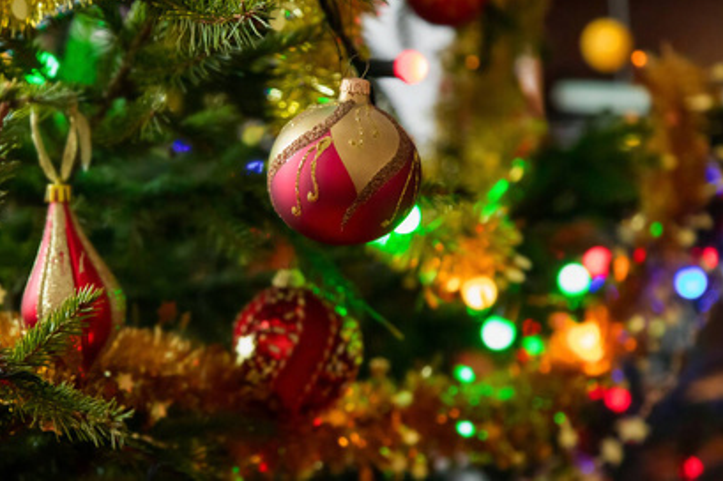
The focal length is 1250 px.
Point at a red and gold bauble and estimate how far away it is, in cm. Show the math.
Pixel: (71, 276)
Endpoints: (50, 186), (96, 358)
Span in the image = sqrt((96 - 50)**2 + (358 - 186)**2) = 178 px
Physical span ~ 9.1 cm
Distance from the camera = focal length * physical span / span in the image = 1250 * 9.1 / 178 = 63.9 cm
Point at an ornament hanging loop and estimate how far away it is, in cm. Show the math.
Pixel: (69, 154)
Endpoints: (53, 202), (73, 103)
Span in the image = sqrt((73 - 53)**2 + (202 - 103)**2) = 101 px
Physical span ~ 5.3 cm
Distance from the camera = focal length * physical span / span in the image = 1250 * 5.3 / 101 = 65.6 cm
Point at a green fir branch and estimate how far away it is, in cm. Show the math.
Pixel: (69, 412)
Endpoints: (4, 391), (126, 430)
Span in the image = sqrt((126 - 4)**2 + (430 - 391)**2) = 128 px
Physical span ~ 5.8 cm
Distance from the camera = focal length * physical span / span in the image = 1250 * 5.8 / 128 = 56.6 cm
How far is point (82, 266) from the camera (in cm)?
64.0
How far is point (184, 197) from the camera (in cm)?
79.2
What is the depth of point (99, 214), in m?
0.772
